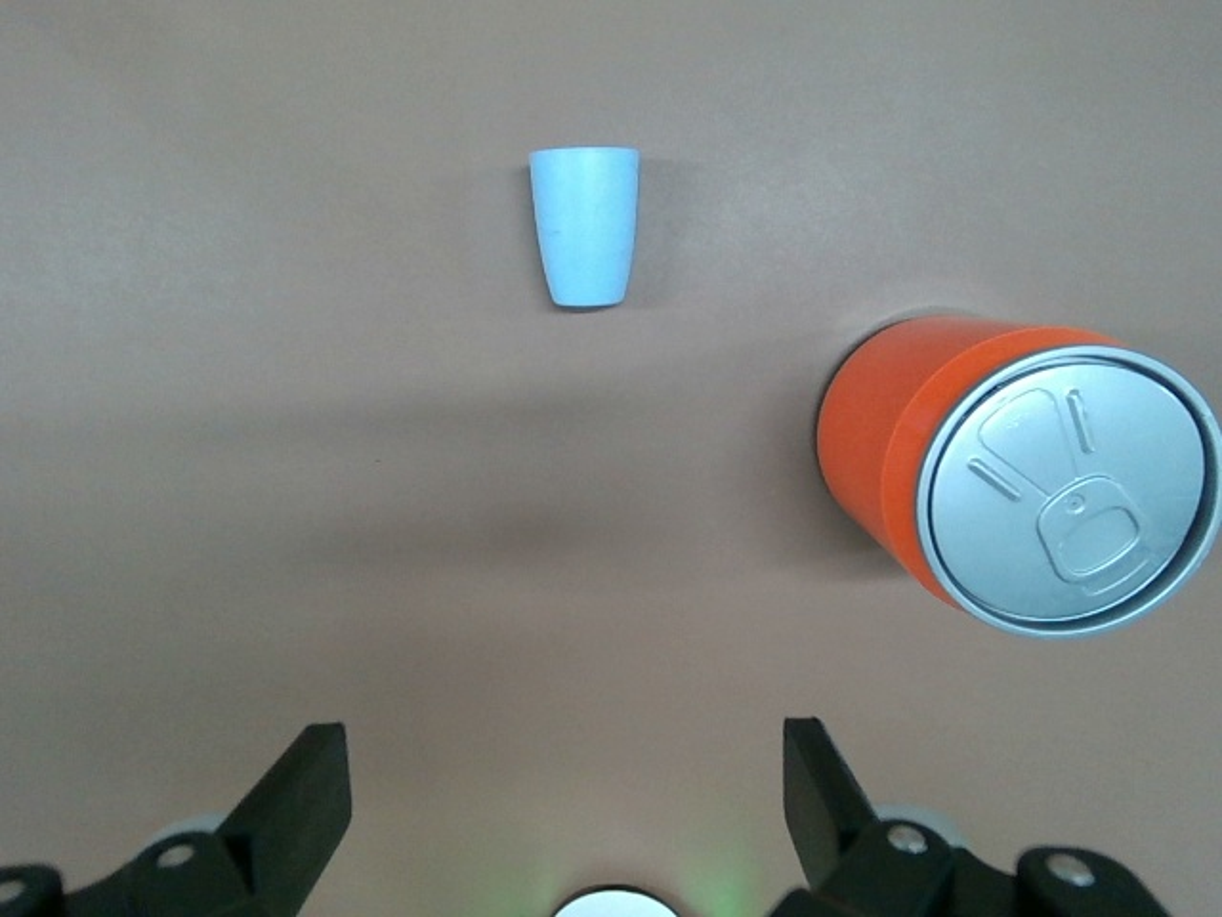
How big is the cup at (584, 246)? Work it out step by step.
Physical size ≈ 10.8 cm
Edges: (584, 148), (584, 306)
Apparent size = 306 − 148 = 158 px
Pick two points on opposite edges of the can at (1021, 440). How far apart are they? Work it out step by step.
Physical size ≈ 17.2 cm
Edges: (1001, 628), (1034, 326)
Apparent size = √((1034 − 1001)² + (628 − 326)²) = 304 px
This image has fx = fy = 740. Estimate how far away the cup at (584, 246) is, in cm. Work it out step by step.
Distance = focal length × physical size ÷ apparent size = 740 × 10.8 ÷ 158 = 50.6 cm
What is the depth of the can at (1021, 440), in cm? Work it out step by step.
Distance = focal length × physical size ÷ apparent size = 740 × 17.2 ÷ 304 = 41.9 cm
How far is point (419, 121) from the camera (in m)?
0.56
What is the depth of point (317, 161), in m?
0.57
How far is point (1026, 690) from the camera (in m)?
0.65
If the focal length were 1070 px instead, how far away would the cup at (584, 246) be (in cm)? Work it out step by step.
Distance = focal length × physical size ÷ apparent size = 1070 × 10.8 ÷ 158 = 73.1 cm
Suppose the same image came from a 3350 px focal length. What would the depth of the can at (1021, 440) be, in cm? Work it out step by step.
Distance = focal length × physical size ÷ apparent size = 3350 × 17.2 ÷ 304 = 189.5 cm
